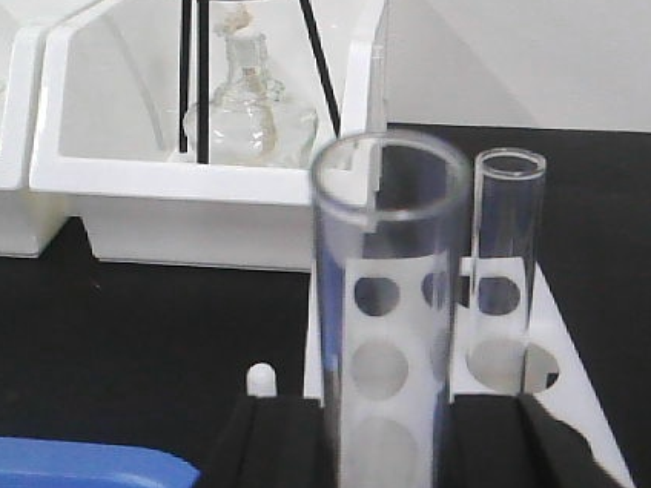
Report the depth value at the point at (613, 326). I'd estimate 0.364 metres.
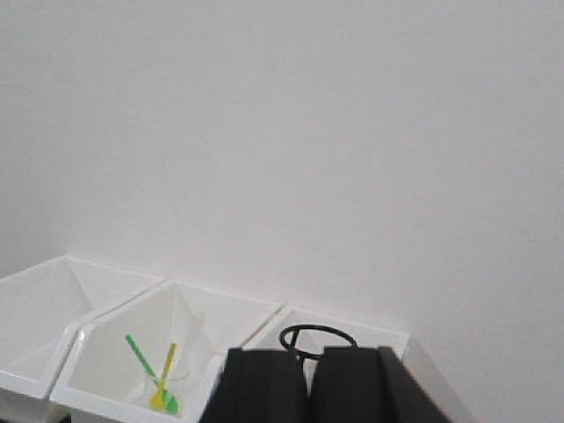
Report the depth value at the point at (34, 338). I'd estimate 0.845 metres.
